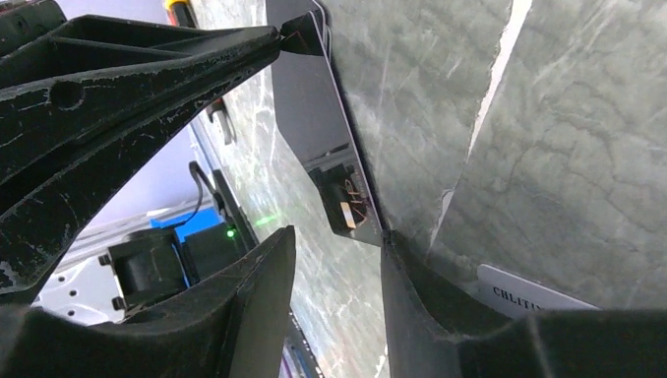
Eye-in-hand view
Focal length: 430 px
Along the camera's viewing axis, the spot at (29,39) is 15.3 cm out.
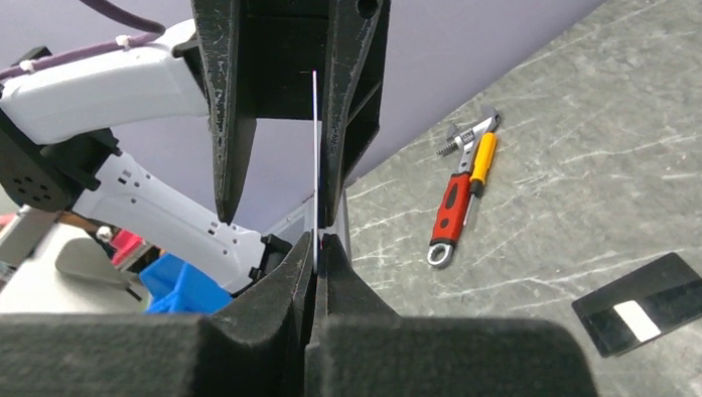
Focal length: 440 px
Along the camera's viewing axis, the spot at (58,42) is 65.2 cm out.
